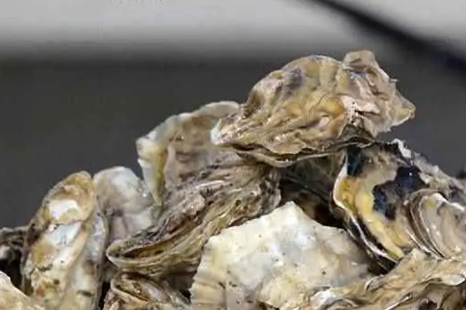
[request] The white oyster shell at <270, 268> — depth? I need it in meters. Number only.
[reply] 0.646
